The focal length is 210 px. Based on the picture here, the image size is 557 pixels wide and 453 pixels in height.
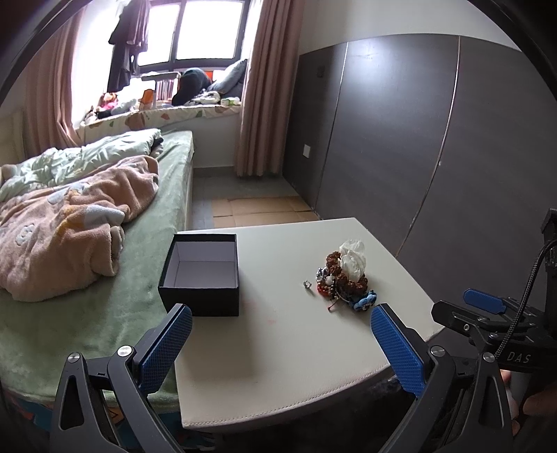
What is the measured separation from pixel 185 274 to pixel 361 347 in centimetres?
28.9

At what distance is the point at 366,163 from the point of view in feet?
3.018

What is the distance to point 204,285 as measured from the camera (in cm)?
31.1

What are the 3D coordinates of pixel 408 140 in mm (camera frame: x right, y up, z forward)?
(502, 400, 664)

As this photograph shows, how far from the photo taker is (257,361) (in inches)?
9.07

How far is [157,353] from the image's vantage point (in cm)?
6.9

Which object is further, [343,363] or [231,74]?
[231,74]

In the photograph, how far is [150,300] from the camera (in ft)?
0.888

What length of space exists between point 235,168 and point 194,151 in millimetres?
395

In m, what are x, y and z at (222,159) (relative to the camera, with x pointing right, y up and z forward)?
(-0.502, 0.722, 1.738)

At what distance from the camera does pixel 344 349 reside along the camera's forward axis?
0.253m

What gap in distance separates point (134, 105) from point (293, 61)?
1.655 metres

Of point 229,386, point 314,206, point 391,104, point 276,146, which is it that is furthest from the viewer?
point 276,146

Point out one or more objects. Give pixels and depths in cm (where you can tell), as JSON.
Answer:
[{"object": "bed", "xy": [104, 314], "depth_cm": 22.8}, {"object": "small ring", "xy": [307, 284]}, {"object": "black box", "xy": [200, 275], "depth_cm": 32.5}, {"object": "white bench", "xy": [296, 348], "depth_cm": 25.0}]

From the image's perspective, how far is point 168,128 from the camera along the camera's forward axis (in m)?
1.377

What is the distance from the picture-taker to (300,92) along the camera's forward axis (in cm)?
140.6

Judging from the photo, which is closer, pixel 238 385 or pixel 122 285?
pixel 238 385

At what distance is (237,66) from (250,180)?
1143mm
